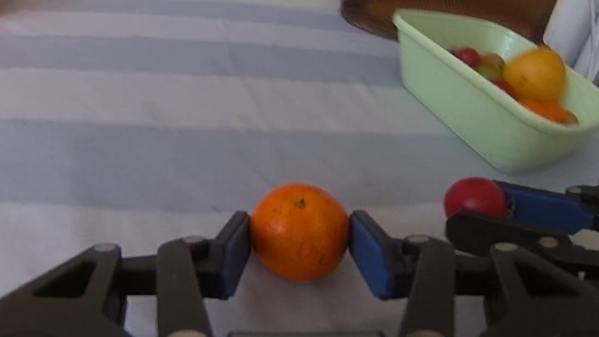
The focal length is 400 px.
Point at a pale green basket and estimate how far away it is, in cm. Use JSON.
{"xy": [505, 132], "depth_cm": 23.3}
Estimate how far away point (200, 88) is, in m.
0.259
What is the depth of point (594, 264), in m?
0.097
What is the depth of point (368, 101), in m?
0.290
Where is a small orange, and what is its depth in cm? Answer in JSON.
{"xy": [300, 227], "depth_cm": 14.2}
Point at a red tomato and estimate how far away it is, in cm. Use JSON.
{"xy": [480, 195], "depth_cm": 16.0}
